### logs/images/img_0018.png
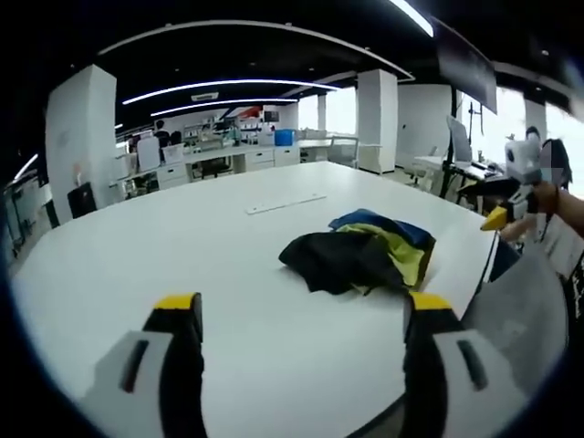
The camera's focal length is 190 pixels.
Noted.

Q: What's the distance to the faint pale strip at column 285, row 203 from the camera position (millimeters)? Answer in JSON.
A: {"answer_mm": 653}
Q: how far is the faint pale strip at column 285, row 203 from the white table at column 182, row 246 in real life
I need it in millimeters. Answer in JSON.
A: {"answer_mm": 359}
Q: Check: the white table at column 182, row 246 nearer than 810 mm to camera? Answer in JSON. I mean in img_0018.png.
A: {"answer": true}
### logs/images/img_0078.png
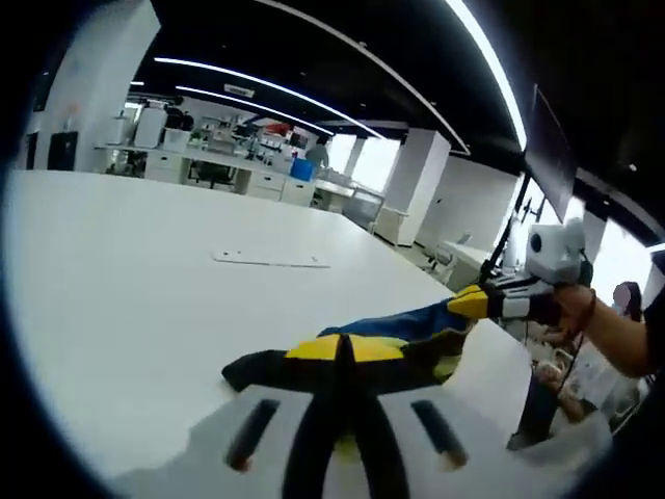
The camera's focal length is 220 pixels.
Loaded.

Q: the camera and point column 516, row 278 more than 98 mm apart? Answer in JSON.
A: {"answer": true}
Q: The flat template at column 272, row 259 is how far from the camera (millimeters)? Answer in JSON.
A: {"answer_mm": 495}
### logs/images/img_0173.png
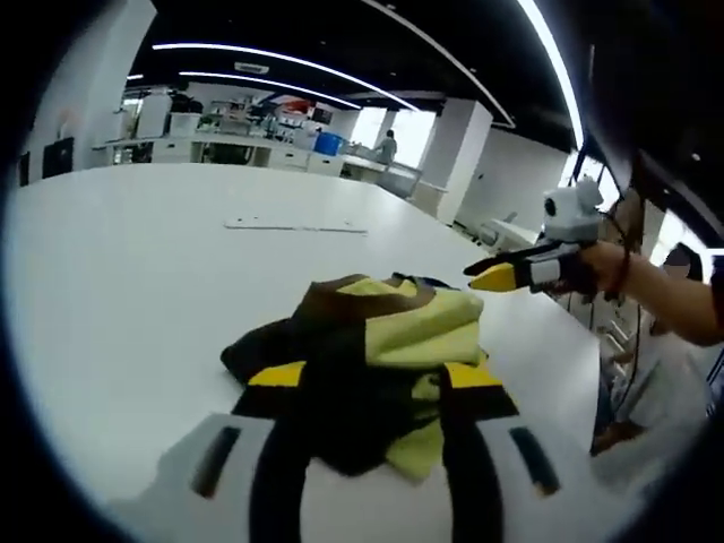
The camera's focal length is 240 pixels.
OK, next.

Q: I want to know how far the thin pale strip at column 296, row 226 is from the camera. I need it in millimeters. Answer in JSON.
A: {"answer_mm": 425}
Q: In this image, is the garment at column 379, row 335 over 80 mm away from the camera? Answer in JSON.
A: {"answer": true}
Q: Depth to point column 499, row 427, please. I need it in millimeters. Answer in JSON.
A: {"answer_mm": 60}
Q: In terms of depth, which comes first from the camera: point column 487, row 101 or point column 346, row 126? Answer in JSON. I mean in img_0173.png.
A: {"answer": "point column 487, row 101"}
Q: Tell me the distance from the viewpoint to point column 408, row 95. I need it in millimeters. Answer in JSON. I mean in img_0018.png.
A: {"answer_mm": 4075}
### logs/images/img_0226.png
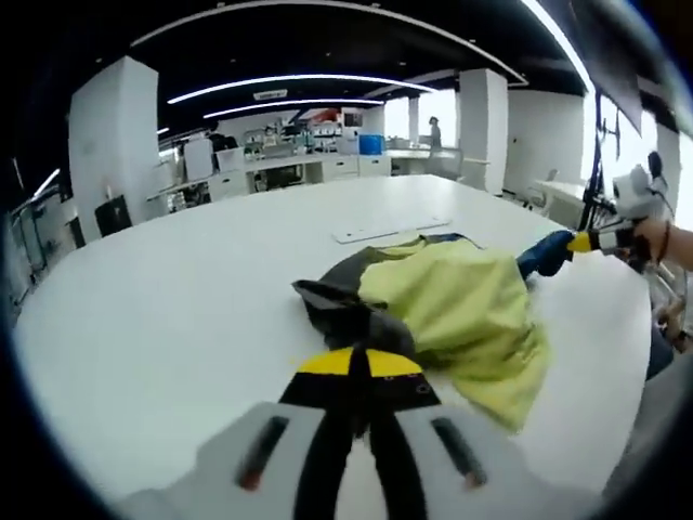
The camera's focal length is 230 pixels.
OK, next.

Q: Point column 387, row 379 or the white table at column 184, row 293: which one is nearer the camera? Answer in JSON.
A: {"answer": "point column 387, row 379"}
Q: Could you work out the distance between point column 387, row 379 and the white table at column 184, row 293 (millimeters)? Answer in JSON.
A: {"answer_mm": 376}
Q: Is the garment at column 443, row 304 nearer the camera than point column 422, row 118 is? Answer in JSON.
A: {"answer": true}
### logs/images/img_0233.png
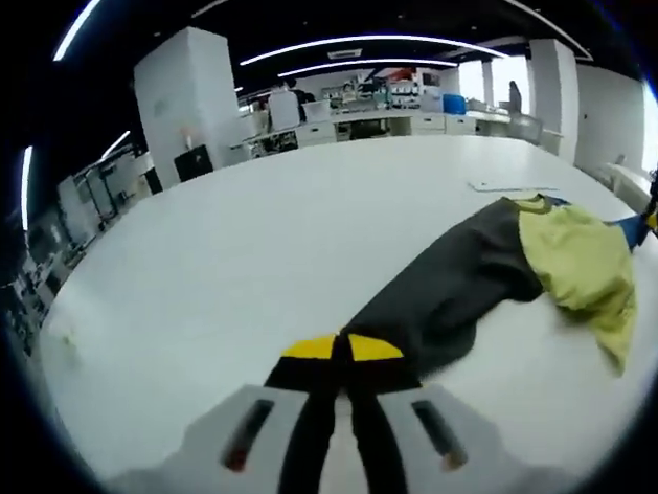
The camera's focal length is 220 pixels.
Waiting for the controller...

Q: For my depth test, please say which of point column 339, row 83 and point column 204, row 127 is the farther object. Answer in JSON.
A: {"answer": "point column 339, row 83"}
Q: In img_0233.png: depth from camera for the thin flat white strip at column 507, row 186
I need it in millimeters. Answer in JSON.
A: {"answer_mm": 351}
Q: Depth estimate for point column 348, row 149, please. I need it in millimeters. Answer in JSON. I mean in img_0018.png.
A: {"answer_mm": 2890}
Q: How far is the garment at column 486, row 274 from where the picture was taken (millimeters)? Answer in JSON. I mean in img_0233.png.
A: {"answer_mm": 181}
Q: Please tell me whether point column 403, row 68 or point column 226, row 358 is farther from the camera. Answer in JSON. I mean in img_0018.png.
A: {"answer": "point column 403, row 68"}
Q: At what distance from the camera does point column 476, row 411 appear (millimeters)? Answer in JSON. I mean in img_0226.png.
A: {"answer_mm": 149}
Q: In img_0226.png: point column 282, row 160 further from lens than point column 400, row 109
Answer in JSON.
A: {"answer": false}
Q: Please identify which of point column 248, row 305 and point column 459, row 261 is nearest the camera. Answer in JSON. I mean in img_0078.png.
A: {"answer": "point column 248, row 305"}
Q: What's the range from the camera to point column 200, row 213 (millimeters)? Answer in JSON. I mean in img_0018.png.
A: {"answer_mm": 603}
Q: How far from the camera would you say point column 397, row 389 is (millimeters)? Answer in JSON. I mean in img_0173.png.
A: {"answer_mm": 133}
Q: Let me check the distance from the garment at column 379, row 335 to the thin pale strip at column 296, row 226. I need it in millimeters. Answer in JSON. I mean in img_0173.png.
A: {"answer_mm": 337}
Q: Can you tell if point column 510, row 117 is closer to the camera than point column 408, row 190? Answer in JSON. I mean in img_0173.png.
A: {"answer": false}
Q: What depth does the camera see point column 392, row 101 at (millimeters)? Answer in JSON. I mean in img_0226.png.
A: {"answer_mm": 5860}
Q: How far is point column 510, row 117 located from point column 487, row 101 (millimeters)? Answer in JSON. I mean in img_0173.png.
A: {"answer_mm": 661}
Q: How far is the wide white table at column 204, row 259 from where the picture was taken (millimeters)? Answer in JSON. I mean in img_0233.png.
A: {"answer_mm": 332}
